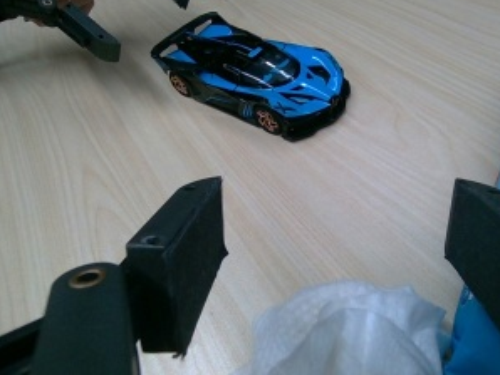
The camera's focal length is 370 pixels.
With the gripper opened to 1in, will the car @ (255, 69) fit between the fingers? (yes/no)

No.

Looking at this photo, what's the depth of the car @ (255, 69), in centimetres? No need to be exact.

It's 25cm away.

